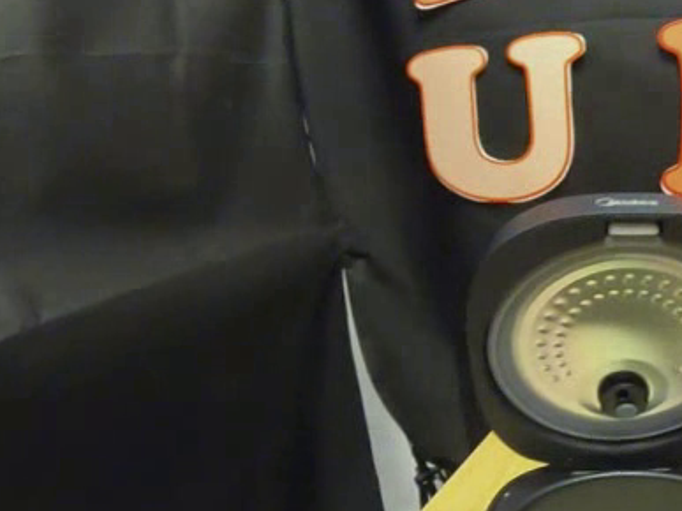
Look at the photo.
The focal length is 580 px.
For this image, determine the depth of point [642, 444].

Approximately 384mm.

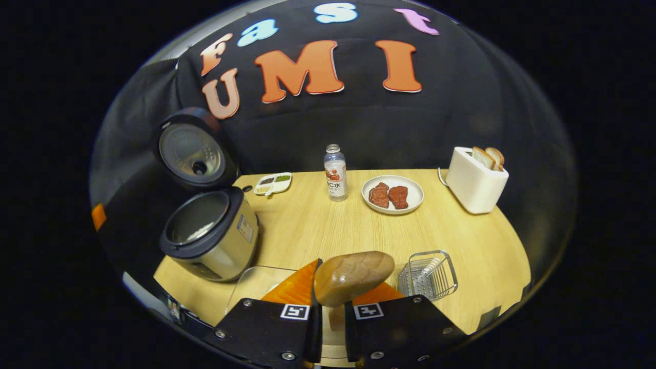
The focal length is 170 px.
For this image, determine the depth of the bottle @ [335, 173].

Approximately 461mm.

